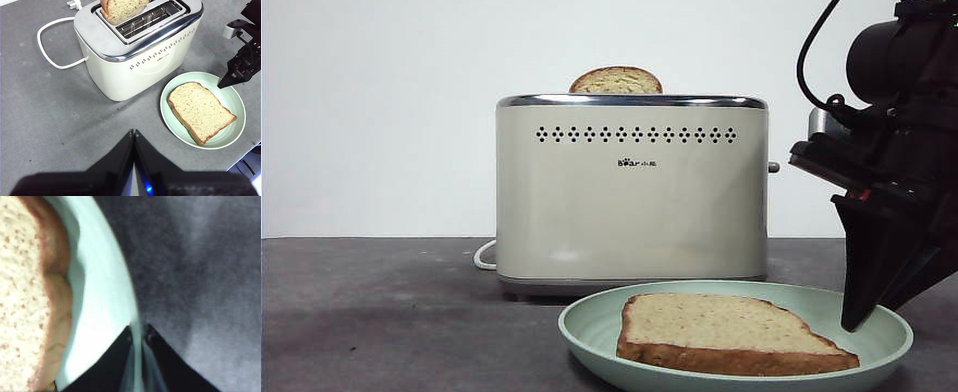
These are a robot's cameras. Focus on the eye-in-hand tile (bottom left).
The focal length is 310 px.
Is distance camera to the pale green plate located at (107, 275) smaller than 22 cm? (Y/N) Y
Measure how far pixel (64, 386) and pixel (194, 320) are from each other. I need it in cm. The distance is about 8.0 cm.
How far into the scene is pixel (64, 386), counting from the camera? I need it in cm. Its depth is about 16.9 cm.
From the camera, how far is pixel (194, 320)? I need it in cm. Estimated at 13.6 cm.
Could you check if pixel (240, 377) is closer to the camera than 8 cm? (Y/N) N
